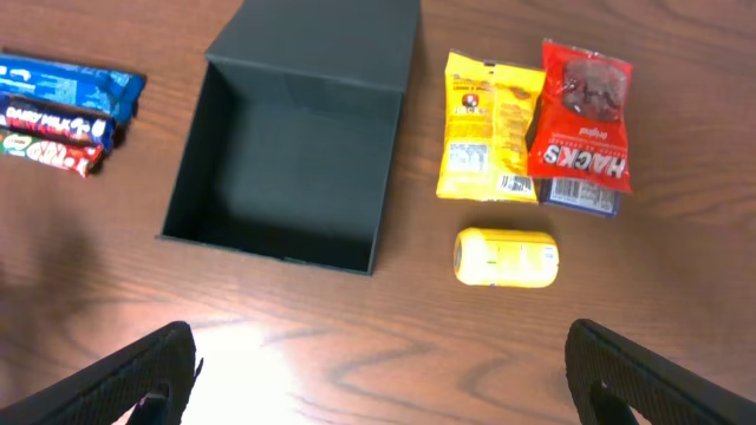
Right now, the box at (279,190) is 14.1 inches from the gripper tips.
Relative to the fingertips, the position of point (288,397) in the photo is lower.
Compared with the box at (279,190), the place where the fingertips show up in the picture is lower.
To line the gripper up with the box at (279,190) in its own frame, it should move 4.3 inches left and 3.4 inches down.
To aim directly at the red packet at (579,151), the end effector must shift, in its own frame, down.
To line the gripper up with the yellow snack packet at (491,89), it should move 5.0 inches right and 0.7 inches up.
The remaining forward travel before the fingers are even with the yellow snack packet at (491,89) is 14.6 inches.
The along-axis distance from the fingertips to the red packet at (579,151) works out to 13.3 inches.
